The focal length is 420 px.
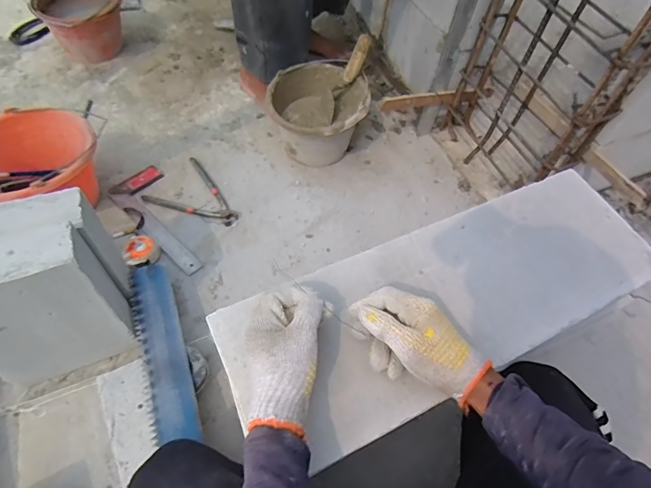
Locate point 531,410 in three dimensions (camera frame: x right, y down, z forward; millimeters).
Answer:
(187, 150, 380)

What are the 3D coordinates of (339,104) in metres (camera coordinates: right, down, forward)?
(0.037, -0.356, 1.076)

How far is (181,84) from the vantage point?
3.856 feet

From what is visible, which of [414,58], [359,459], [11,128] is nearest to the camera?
[359,459]

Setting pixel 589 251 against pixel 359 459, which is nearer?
pixel 589 251

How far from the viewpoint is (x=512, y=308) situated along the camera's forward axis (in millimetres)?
520

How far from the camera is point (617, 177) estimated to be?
2.538ft

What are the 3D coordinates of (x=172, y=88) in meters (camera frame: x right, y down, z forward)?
(-0.424, -0.430, 1.165)

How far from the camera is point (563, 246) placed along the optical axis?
57.3 centimetres

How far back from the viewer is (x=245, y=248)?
900 millimetres

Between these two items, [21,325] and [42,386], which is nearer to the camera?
[21,325]

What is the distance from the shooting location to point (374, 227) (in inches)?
37.27

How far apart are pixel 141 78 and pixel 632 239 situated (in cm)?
120.4

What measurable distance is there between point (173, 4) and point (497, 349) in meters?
1.473

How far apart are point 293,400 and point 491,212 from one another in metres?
0.399

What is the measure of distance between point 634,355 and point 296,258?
679mm

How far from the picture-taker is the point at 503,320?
1.679 ft

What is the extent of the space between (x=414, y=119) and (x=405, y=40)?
0.694 ft

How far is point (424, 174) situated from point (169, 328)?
690 millimetres

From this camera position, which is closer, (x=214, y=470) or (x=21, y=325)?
(x=214, y=470)

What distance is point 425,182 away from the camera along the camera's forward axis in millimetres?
1038

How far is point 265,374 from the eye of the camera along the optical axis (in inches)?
14.99

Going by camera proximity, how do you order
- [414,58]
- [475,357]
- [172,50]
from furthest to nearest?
[172,50] → [414,58] → [475,357]
